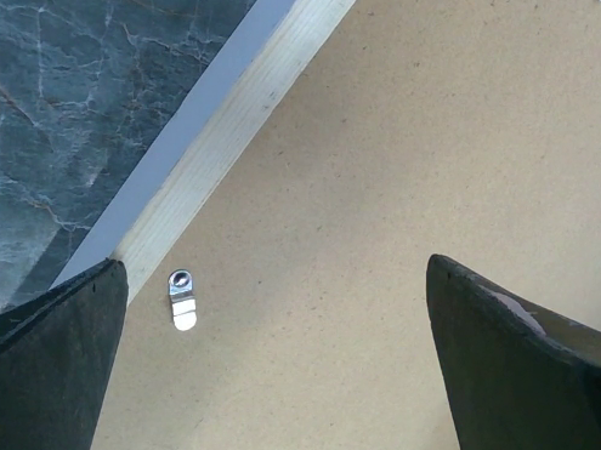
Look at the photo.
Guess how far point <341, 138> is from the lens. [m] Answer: Depth: 0.184 m.
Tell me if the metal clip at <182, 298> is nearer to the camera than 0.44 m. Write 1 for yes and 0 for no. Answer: 1
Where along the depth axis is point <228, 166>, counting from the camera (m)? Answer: Looks like 0.166 m.
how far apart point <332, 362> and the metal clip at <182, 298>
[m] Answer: That's roughly 0.087 m.
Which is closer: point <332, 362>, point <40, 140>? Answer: Looks like point <40, 140>.
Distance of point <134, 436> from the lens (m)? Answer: It's roughly 0.200 m from the lens.
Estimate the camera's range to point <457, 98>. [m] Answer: Close to 0.200 m.
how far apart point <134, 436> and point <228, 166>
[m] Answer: Somewhere around 0.112 m.
